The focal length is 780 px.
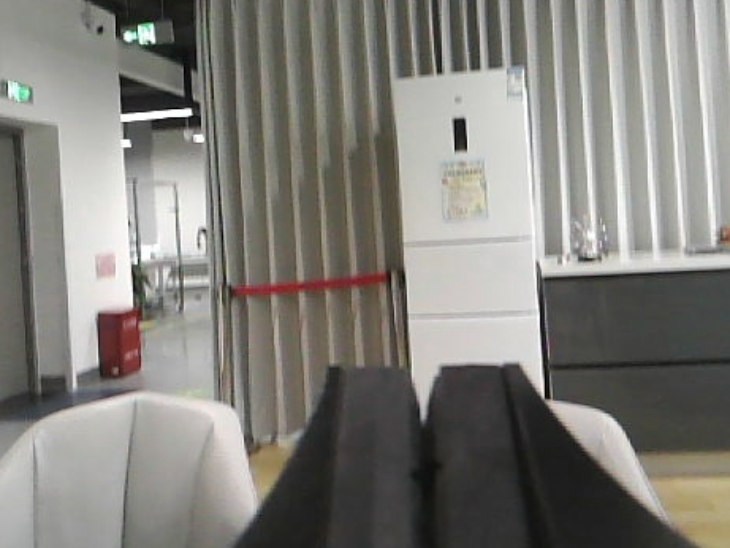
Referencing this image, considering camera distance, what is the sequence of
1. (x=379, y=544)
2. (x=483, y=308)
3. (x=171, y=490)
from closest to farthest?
(x=379, y=544) < (x=171, y=490) < (x=483, y=308)

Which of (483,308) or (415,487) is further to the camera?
(483,308)

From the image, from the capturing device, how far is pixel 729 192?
12.587 feet

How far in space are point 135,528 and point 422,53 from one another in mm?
3297

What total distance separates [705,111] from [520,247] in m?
1.33

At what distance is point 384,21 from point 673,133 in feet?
5.40

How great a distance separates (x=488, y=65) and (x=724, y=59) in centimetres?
118.3

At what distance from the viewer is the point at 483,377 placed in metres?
0.11

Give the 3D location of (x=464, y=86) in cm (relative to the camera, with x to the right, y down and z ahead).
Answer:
(43.8, -82.5, 336.2)

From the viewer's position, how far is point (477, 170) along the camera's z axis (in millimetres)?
3388

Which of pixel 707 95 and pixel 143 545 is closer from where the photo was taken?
pixel 143 545

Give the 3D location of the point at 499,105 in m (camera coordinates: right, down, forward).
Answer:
(0.587, -0.736, 3.335)

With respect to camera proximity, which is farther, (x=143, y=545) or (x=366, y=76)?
(x=366, y=76)

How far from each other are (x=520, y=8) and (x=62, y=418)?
3360mm

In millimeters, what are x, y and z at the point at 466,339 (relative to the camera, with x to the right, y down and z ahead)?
(453, 293, 3492)

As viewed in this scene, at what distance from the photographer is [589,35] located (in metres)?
3.92

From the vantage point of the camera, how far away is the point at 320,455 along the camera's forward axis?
0.09 meters

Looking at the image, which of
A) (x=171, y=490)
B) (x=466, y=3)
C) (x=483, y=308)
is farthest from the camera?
(x=466, y=3)

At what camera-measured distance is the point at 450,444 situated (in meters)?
0.10

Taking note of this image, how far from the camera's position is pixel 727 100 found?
12.424ft

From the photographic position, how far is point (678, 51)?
3819mm

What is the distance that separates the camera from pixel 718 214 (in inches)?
152.06

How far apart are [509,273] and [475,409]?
3.37 meters
